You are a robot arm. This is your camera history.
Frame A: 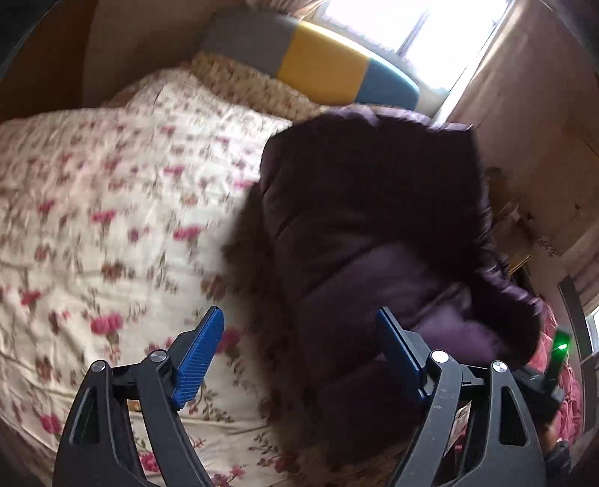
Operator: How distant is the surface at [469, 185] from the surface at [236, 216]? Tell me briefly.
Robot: Looks like 23.7 cm.
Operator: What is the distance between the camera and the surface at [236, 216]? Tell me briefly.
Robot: Depth: 25.6 cm.
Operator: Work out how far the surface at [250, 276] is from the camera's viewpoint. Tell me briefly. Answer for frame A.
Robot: Looks like 21.8 cm.
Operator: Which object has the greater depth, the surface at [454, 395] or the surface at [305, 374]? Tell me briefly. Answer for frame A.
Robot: I'd go with the surface at [305, 374].
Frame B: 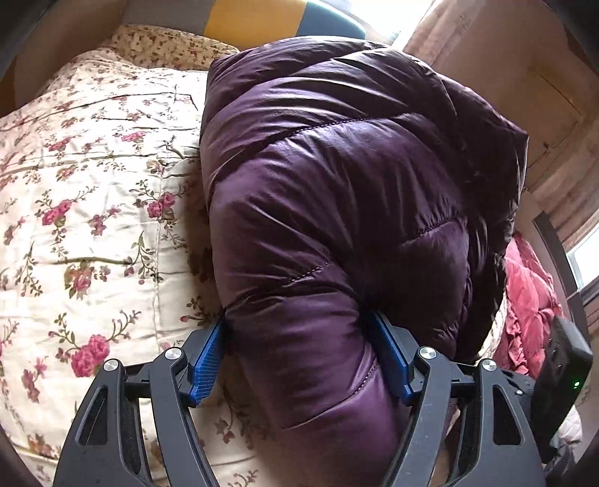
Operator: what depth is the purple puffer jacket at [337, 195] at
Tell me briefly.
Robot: It's about 9.2 cm away.
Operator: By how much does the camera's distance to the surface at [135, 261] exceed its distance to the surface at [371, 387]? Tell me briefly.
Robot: It's 4.1 cm deeper.
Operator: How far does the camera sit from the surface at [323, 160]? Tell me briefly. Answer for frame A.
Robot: It's 20.1 cm away.
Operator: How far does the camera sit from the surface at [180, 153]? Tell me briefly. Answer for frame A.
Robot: Estimated at 28.7 cm.
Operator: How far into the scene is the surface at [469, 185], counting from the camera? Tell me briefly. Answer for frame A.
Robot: Estimated at 14.2 cm.
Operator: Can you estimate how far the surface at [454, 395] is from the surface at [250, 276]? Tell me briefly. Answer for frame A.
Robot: Best guess: 19.5 cm.
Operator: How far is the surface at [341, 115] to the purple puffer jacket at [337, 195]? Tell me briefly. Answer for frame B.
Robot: I'd say 4.4 cm.
